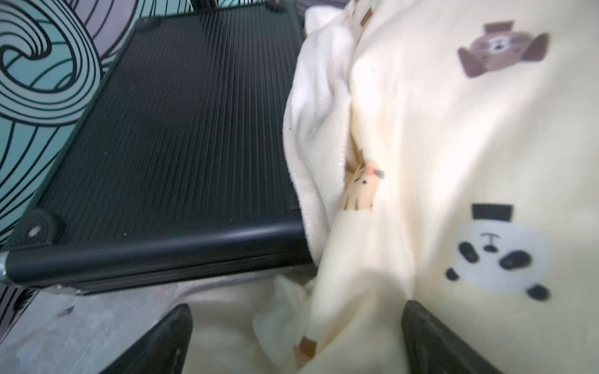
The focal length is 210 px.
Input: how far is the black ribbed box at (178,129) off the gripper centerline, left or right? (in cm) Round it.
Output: 9 cm left
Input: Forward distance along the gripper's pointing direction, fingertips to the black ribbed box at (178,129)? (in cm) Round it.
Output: ~10 cm
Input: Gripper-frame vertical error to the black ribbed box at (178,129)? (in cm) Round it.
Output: 5 cm up
